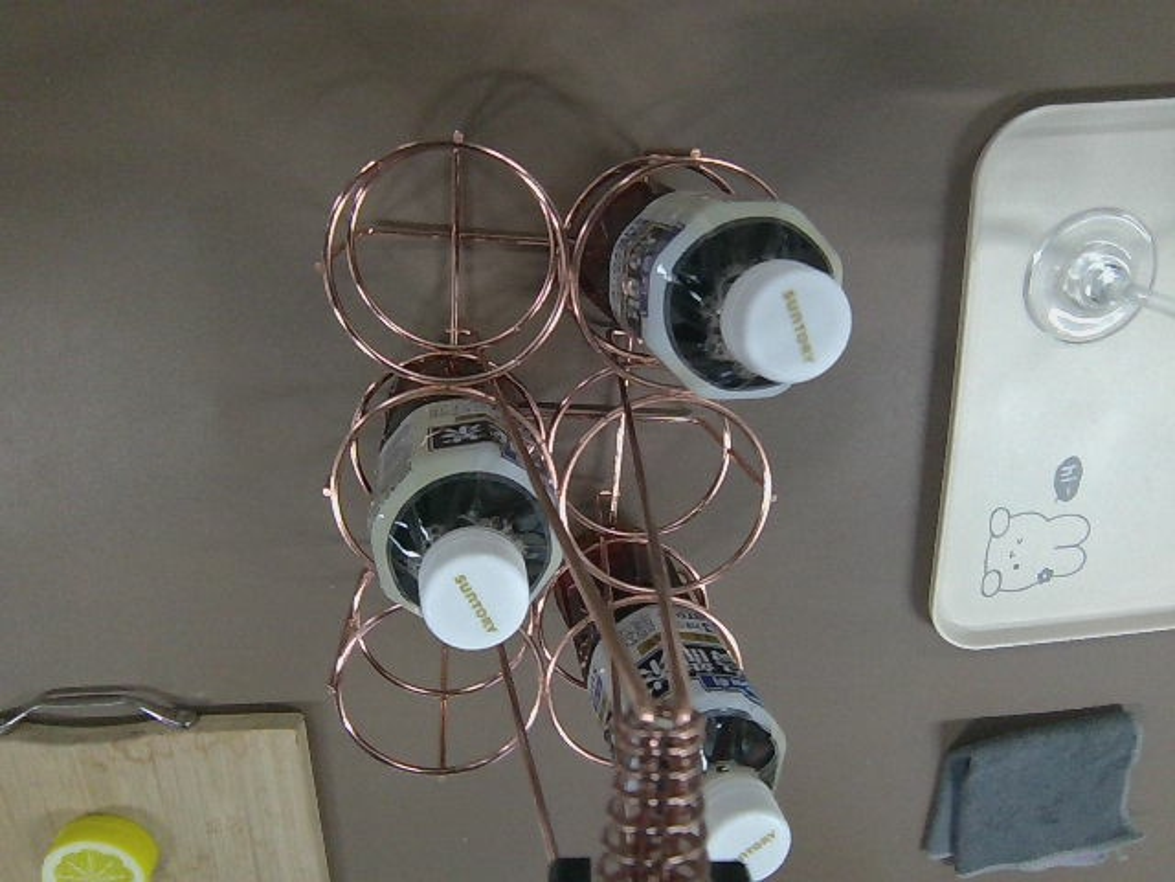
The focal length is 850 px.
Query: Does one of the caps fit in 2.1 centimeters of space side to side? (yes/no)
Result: No
